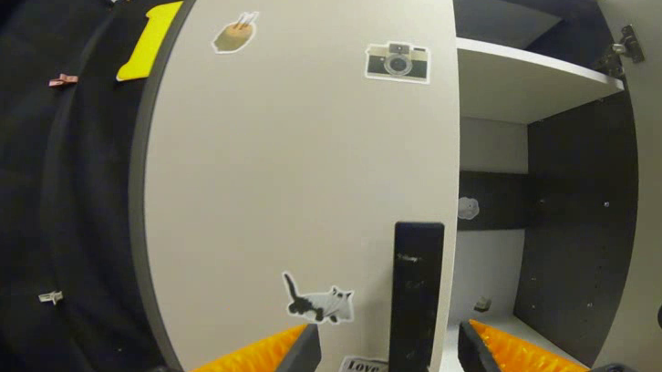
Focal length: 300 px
[INFO] camera depth of the point at (304,114): 20.2 centimeters
[INFO] the point at (245,78) observed depth: 20.7 centimeters
[INFO] the point at (157,282) distance from the point at (576,108): 55.7 centimeters
[INFO] the point at (576,108) or the point at (157,282) in front: the point at (157,282)
[INFO] range to the point at (434,131): 19.2 centimeters
[INFO] camera-to-point at (207,129) distance: 20.9 centimeters
[INFO] range to the point at (168,314): 21.1 centimeters
